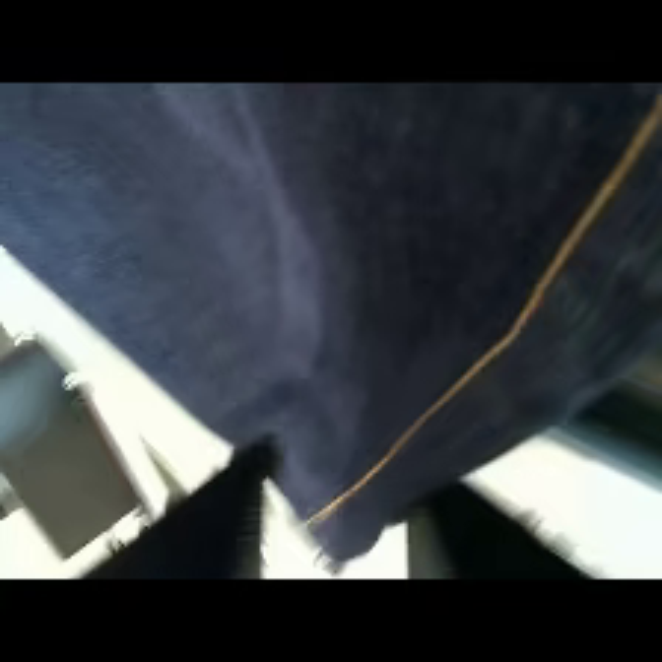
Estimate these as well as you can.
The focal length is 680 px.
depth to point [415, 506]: 0.14 m
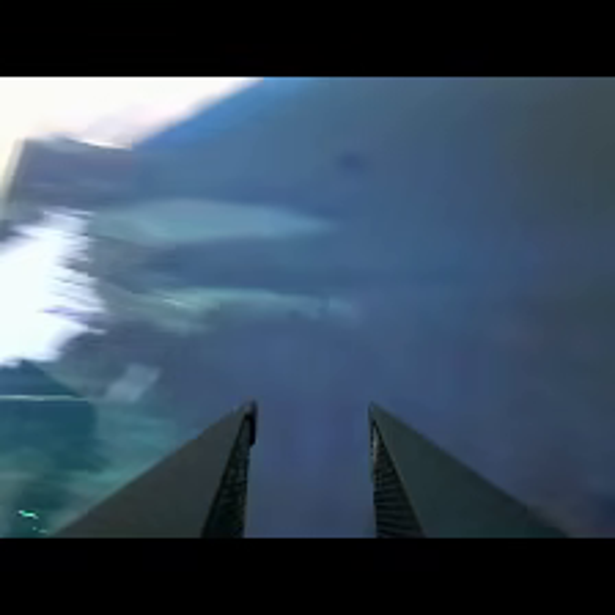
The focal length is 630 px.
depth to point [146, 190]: 0.66 m
